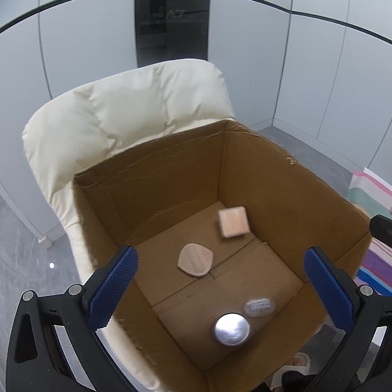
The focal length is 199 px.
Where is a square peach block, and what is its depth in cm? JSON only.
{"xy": [233, 222], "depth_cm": 38.3}
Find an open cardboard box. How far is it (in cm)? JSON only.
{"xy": [302, 179], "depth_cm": 26.2}
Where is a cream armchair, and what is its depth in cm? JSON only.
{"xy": [118, 115], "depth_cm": 35.8}
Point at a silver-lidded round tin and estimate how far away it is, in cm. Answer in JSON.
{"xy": [232, 329], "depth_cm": 23.2}
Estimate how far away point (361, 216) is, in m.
0.202
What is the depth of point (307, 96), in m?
1.244
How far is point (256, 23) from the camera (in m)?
0.839
